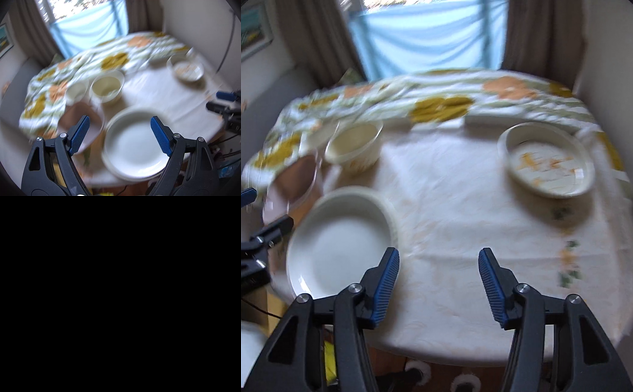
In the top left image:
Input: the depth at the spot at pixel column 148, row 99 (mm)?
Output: 299 mm
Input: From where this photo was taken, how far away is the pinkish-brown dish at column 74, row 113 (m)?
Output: 0.282 m
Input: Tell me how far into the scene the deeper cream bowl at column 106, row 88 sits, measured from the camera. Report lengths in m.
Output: 0.341 m
